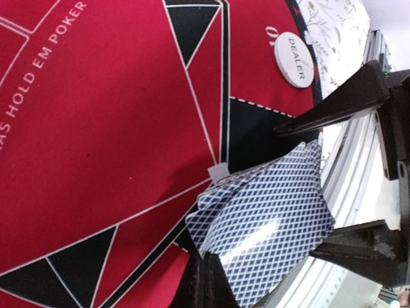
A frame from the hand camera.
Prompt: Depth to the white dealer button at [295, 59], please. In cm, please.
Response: 15.1 cm or so.

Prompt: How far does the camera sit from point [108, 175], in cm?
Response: I'd estimate 9.2 cm.

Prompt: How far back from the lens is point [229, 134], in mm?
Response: About 124 mm.

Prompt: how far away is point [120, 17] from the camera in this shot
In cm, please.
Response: Around 9.2 cm.

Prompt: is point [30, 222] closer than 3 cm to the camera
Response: no

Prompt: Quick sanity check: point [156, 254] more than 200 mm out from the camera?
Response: no

